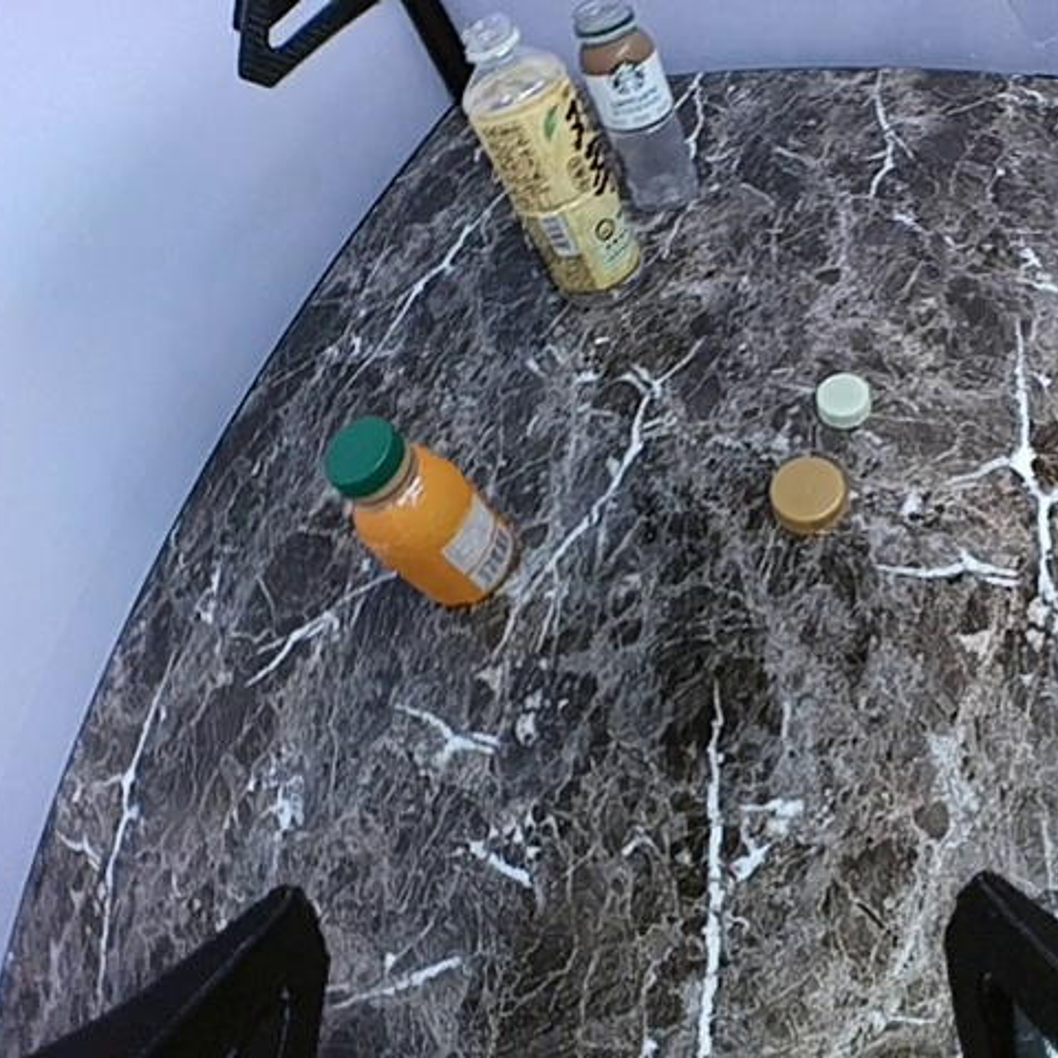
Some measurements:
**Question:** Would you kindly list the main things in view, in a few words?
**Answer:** Three bottles, two loose caps, marbled surface, gripper jaws

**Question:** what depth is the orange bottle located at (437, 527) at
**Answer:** Roughly 14.1 inches.

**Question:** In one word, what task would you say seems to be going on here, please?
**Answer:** Capping

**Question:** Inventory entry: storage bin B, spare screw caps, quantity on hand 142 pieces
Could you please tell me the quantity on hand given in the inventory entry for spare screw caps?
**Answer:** 142 pieces

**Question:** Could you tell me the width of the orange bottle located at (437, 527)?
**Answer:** Roughly 2.4 inches.

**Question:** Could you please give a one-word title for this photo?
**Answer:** Bottles

